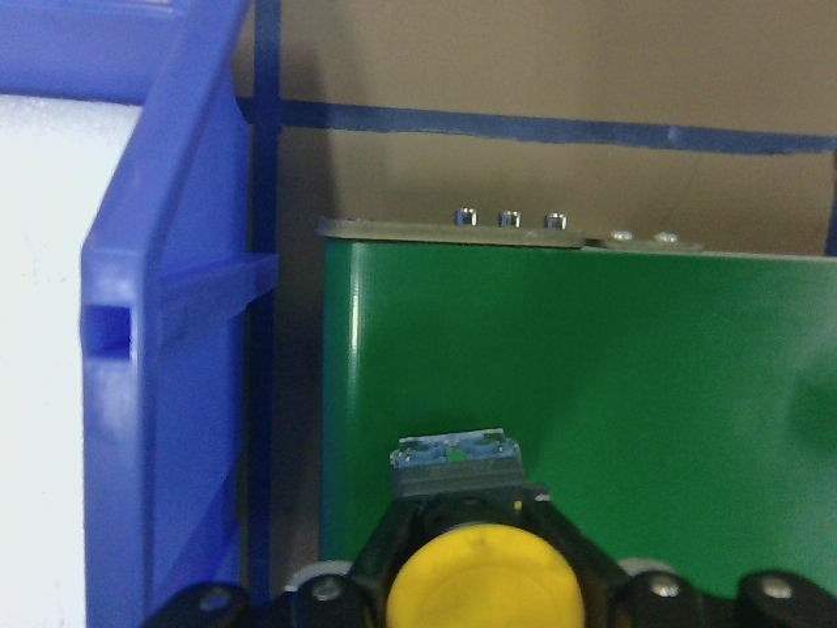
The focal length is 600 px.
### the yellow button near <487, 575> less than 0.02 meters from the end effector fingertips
no

